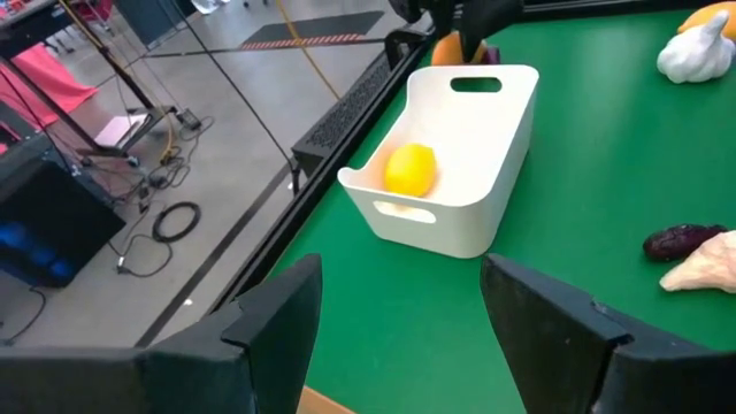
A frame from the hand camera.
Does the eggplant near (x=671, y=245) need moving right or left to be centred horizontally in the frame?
left
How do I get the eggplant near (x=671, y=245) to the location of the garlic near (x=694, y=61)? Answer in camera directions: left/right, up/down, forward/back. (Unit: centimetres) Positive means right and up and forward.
[10.8, 17.8, 10.4]
